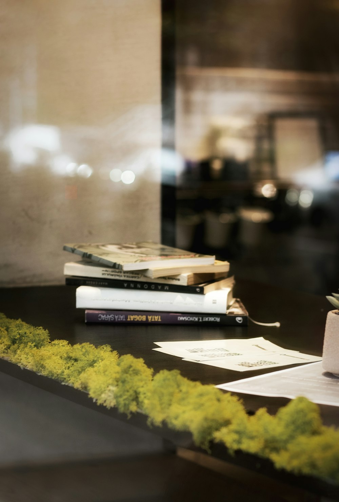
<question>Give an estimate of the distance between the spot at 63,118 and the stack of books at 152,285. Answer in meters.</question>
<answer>0.434 m</answer>
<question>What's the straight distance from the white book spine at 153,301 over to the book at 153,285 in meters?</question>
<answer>0.021 m</answer>
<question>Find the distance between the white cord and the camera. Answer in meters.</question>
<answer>1.167 m</answer>
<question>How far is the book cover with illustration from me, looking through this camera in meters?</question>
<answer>1.162 m</answer>
